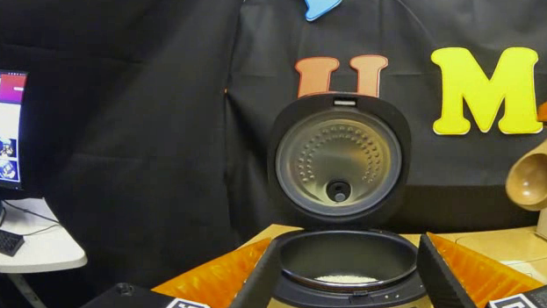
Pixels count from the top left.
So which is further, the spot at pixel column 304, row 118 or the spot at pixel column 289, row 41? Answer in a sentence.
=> I'd go with the spot at pixel column 289, row 41.
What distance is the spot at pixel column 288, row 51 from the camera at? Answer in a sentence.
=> It's 92.1 centimetres away.
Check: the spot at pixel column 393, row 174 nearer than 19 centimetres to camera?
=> No.
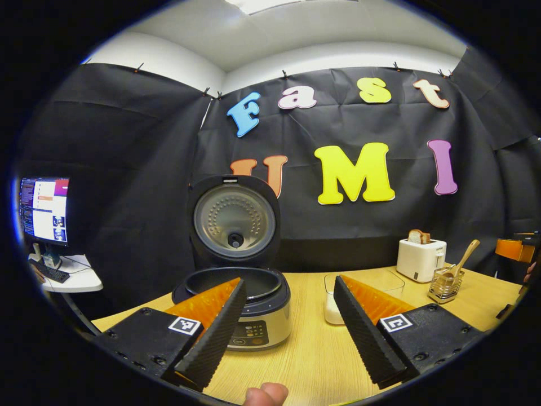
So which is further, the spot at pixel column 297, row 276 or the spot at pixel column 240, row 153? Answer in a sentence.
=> I'd go with the spot at pixel column 240, row 153.
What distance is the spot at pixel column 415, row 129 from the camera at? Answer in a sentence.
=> It's 53.6 centimetres away.
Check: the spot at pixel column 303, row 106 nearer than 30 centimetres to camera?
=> No.
